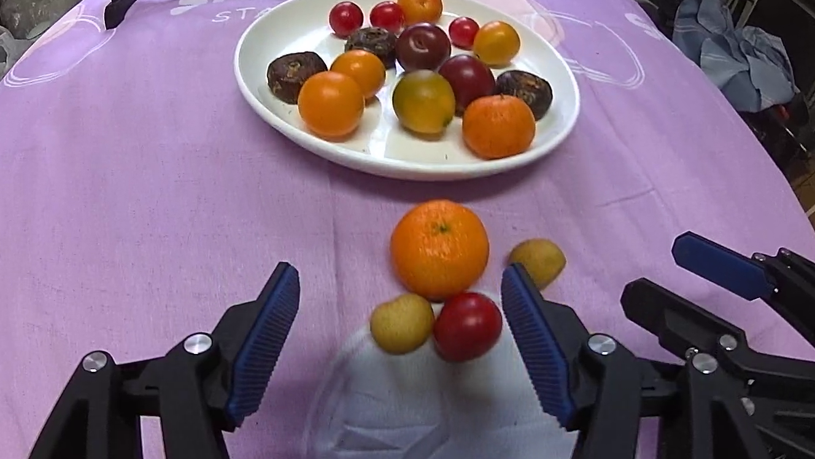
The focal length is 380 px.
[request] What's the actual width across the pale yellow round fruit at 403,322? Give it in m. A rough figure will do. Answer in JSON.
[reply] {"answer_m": 0.03}
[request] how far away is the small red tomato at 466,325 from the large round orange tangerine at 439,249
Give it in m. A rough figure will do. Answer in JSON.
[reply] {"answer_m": 0.03}
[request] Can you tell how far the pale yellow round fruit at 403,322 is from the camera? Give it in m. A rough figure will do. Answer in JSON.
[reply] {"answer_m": 0.15}
